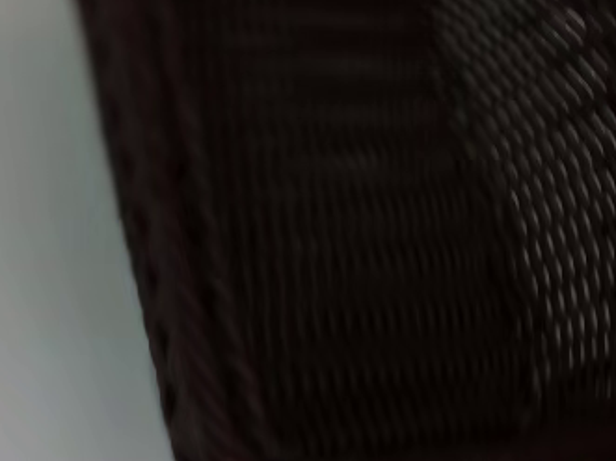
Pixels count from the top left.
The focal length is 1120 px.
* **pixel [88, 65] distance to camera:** 41.1 centimetres
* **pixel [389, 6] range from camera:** 47.2 centimetres
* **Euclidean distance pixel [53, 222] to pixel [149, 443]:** 7.9 centimetres
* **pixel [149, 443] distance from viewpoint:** 36.2 centimetres
